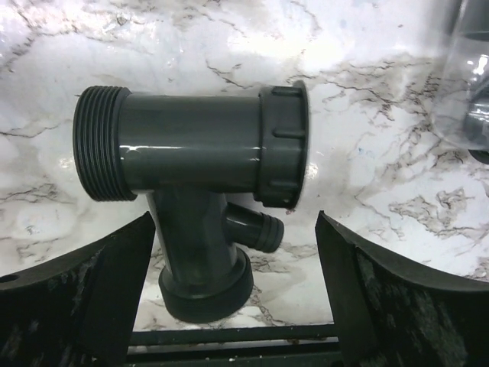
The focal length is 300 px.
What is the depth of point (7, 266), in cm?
19.5
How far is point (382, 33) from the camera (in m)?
0.185
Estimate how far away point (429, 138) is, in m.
0.216
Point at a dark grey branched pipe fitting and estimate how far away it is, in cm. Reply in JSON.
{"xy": [180, 151], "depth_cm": 13.1}
